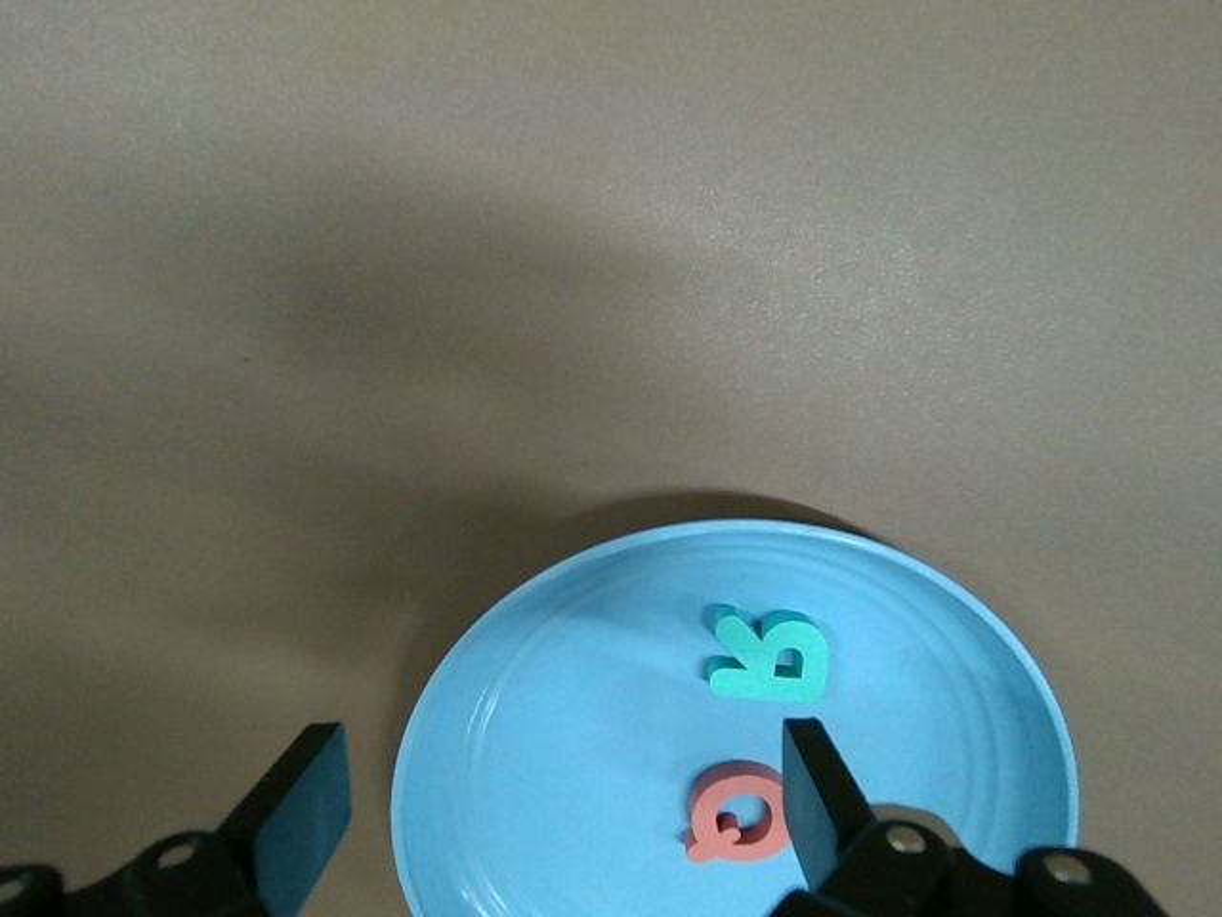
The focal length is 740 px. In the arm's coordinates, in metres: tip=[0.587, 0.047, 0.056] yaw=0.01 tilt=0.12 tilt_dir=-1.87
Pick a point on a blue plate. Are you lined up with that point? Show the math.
Blue plate: at (566, 726)
Spot straight below the gripper: (582, 626)
Error right in the picture ≈ -0.006 m
Error up in the picture ≈ -0.035 m
Picture right, in the arm's axes = (cos(yaw), sin(yaw)) = (cos(0.01), sin(0.01)) = (1.000, 0.010)
Picture up, in the arm's axes = (-sin(yaw), cos(yaw)) = (-0.010, 1.000)
Move = error right * picture right + error up * picture up = -0.006 * (1.000, 0.010) + (-0.035) * (-0.010, 1.000) = (-0.006, -0.035) m
Goal = tip + move = (0.587, 0.047) + (-0.006, -0.035) = (0.581, 0.012) m
Length of the move = sqrt((-0.006)^2 + (-0.035)^2) = 0.036 m
Lined up (within 0.02 m)? 0.036 >= 0.02, so no
